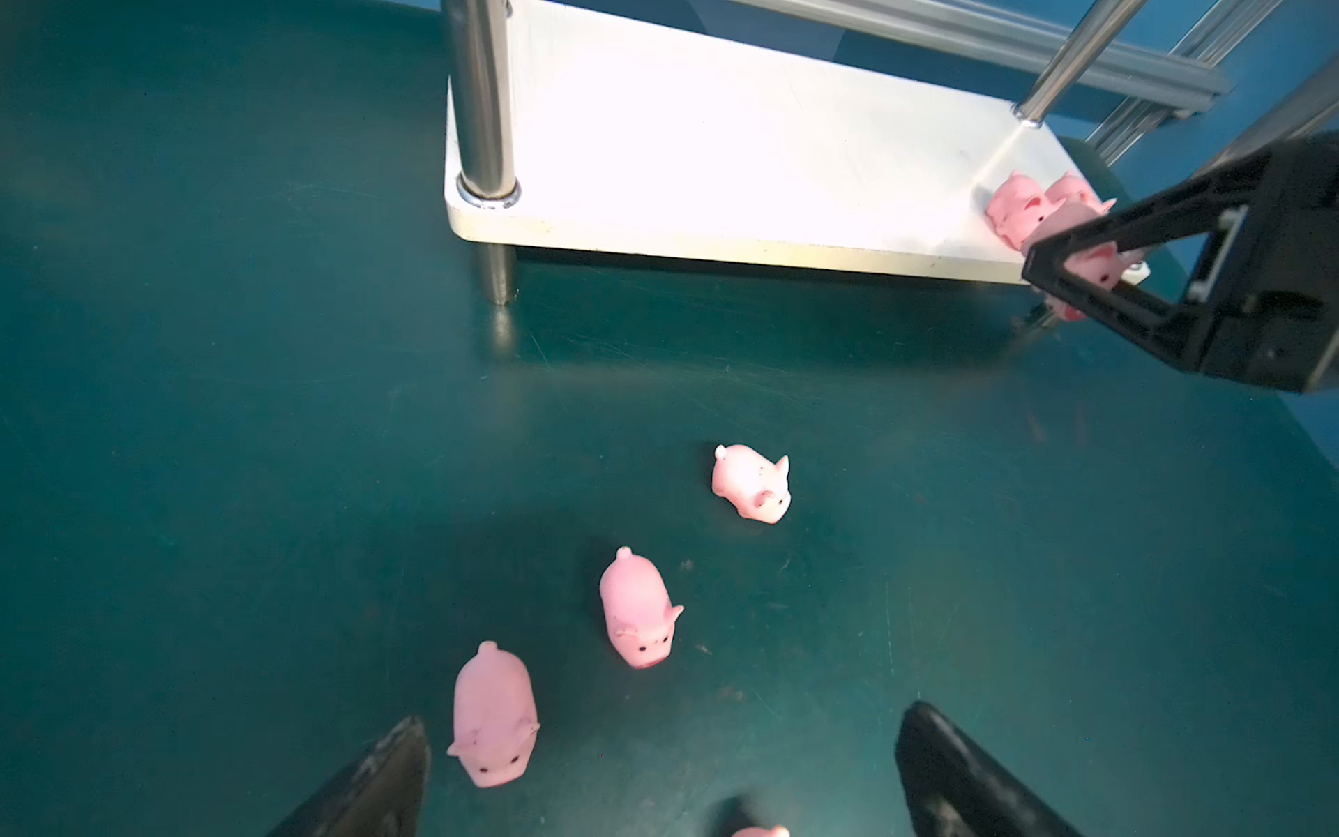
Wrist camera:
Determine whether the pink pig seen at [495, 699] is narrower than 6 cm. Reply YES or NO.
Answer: YES
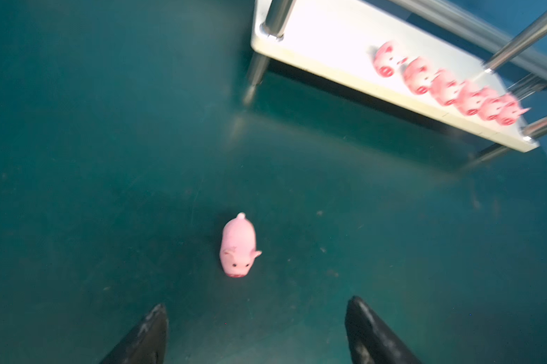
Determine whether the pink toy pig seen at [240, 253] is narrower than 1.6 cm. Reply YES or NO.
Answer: NO
